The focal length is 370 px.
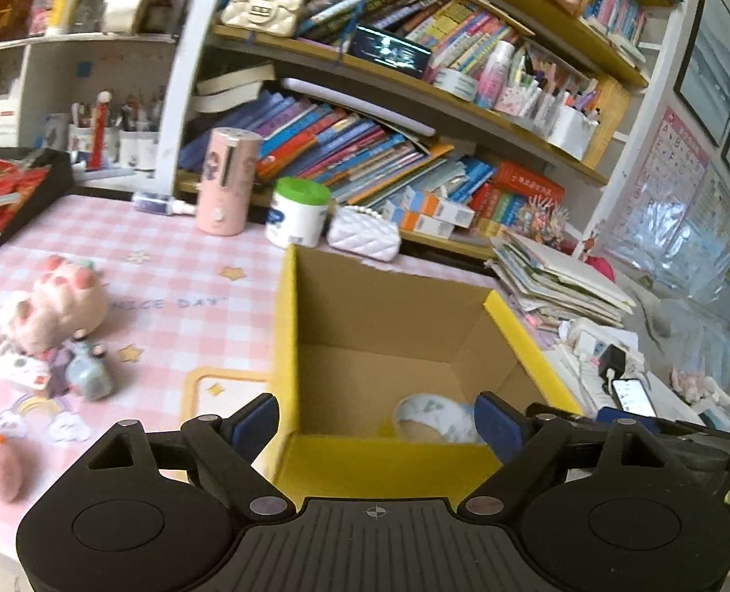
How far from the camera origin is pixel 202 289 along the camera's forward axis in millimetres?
438

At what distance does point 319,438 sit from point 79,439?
0.715 ft

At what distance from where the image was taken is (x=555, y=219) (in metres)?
0.84

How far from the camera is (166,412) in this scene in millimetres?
277

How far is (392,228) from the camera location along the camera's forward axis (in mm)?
667

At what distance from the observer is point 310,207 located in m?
0.56

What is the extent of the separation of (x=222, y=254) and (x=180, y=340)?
199 mm

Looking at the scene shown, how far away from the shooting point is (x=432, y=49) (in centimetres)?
59.9

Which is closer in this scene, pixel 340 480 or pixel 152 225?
pixel 340 480

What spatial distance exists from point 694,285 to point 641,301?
1021 millimetres

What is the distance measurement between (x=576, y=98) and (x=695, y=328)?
1633 mm

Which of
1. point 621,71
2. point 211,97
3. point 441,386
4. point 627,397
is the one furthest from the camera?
point 621,71

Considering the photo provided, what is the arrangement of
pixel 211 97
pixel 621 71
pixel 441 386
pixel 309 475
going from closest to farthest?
pixel 309 475, pixel 441 386, pixel 211 97, pixel 621 71

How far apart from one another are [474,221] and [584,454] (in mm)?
811

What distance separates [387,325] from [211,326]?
20.1cm

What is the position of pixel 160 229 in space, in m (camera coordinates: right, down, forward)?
(-0.329, -0.108, 0.521)

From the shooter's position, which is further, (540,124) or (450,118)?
(450,118)

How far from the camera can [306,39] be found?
535 millimetres

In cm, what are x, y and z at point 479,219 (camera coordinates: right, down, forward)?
(28.5, -19.4, 88.1)

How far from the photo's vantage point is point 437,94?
1.943 feet

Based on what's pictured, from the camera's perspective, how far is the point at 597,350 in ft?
1.98

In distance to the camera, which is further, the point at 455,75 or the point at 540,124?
the point at 540,124

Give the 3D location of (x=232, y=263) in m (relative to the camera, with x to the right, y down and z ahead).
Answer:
(-0.190, -0.047, 0.507)
